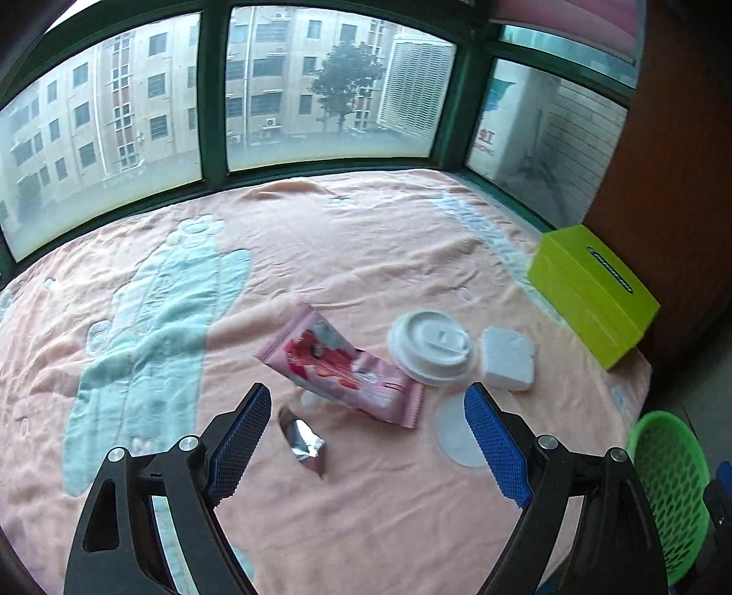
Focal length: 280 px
- Seen from the reverse side of a transparent slide of this photo, which side of the white lid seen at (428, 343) is the pink wrapper on: left or right?
- right
- Pushing the pink wrapper away from the white foam block seen at (507, 350): left or right, camera view?
- left
